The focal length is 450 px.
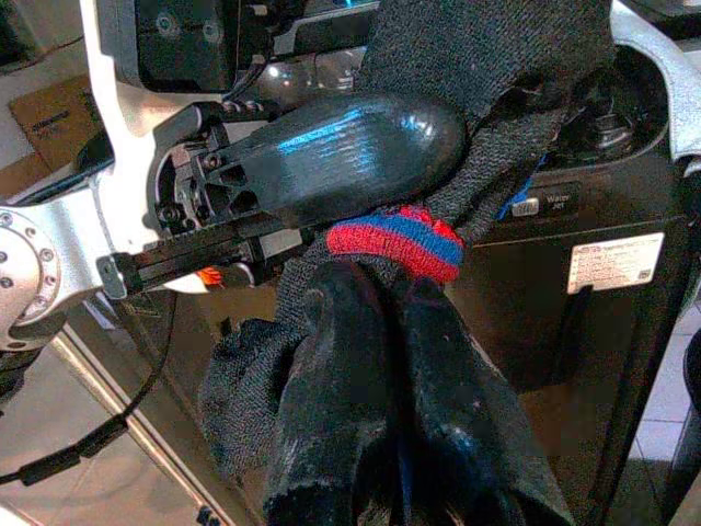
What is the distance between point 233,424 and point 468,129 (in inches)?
3.55

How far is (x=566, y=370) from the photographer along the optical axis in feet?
1.374

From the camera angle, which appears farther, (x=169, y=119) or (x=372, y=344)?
(x=169, y=119)

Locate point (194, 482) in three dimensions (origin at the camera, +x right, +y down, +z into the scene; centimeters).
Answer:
(-23.3, 33.9, 66.4)

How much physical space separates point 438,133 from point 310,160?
0.030m

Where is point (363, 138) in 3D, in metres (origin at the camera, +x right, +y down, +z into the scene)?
(0.003, -0.025, 0.096)

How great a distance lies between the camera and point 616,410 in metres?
0.452

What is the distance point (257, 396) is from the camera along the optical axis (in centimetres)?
10.6

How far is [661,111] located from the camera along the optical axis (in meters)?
0.308

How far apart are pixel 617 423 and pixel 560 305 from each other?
203 millimetres

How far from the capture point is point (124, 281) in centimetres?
10.9

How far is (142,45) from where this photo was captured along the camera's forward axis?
128mm

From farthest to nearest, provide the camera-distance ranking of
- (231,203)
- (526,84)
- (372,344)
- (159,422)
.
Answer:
1. (159,422)
2. (231,203)
3. (526,84)
4. (372,344)

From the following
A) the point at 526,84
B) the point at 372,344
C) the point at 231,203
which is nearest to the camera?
the point at 372,344

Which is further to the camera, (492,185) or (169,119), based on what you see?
(169,119)

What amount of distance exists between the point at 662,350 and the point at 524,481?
427mm

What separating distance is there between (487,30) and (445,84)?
0.014 metres

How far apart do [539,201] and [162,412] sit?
1.752 ft

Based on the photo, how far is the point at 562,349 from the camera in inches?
15.62

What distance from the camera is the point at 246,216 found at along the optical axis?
125mm

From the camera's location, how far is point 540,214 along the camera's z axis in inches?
12.29

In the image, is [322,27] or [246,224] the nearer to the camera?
[246,224]

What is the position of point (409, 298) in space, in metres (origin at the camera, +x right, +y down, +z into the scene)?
(0.011, 0.008, 0.081)
